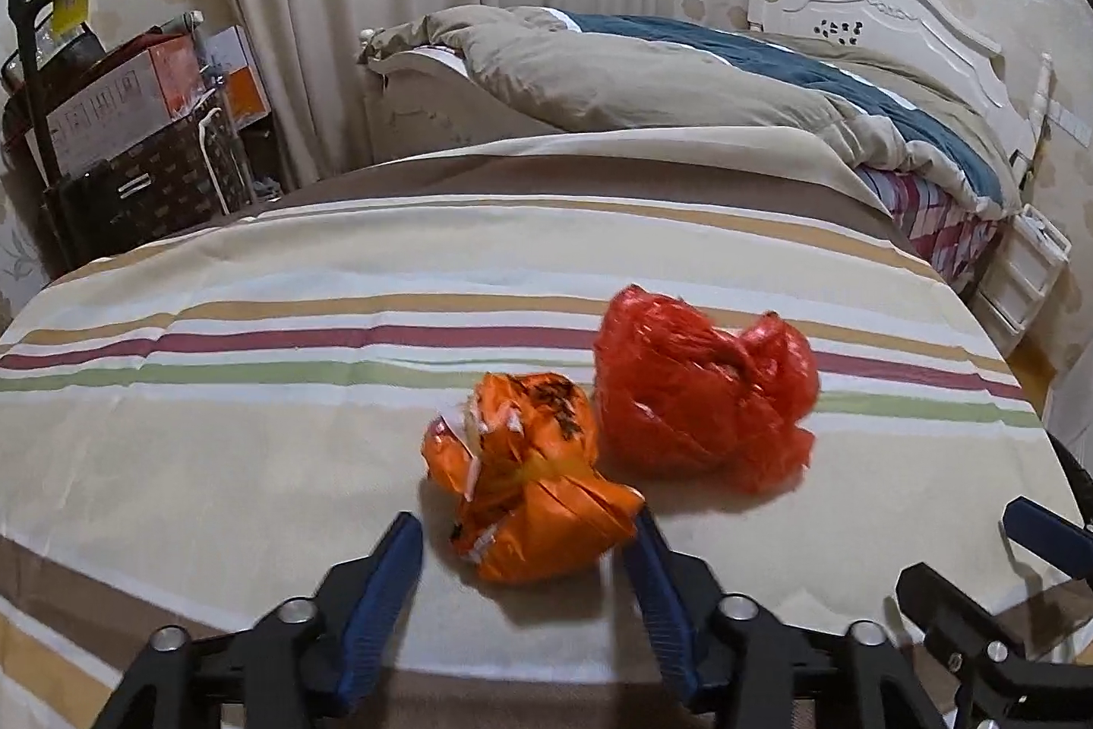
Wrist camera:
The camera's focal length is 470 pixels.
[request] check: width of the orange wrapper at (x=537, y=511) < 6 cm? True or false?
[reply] true
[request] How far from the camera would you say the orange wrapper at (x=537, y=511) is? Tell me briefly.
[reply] Depth: 9.7 cm.
